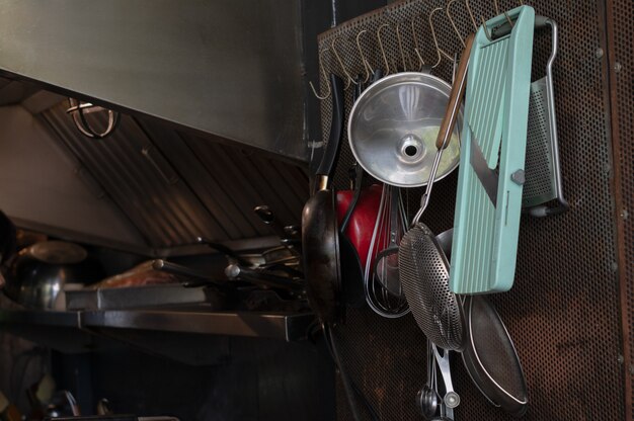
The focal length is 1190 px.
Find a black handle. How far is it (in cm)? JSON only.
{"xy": [333, 129], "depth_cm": 159.7}
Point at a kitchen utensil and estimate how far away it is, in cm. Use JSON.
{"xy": [428, 249], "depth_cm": 137.4}
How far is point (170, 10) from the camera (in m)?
1.625
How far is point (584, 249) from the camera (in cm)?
132.8
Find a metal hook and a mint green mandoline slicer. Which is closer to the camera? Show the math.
Metal hook: at (437, 40), depth: about 149.9 cm
Mint green mandoline slicer: at (492, 158), depth: about 129.9 cm
Comparison: 129.9 < 149.9
Closer: mint green mandoline slicer
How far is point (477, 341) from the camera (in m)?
1.390
